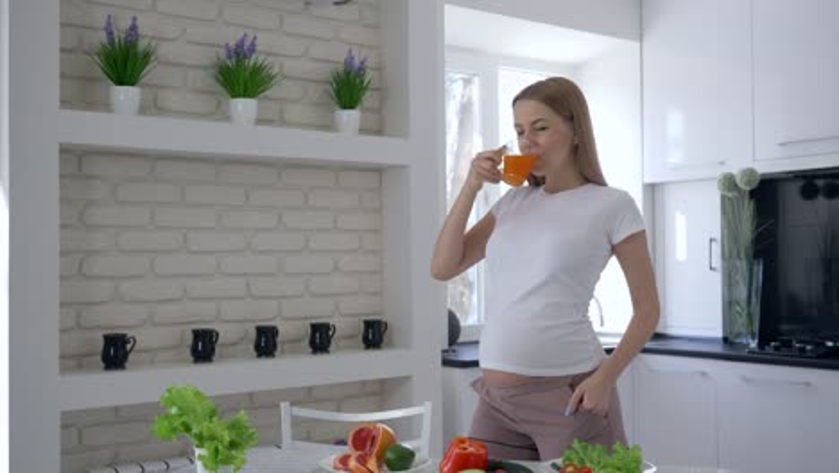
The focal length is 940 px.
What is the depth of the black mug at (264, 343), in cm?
283.6
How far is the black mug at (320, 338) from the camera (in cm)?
293.8
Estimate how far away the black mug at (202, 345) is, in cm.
270.9
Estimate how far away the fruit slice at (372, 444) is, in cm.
160.1
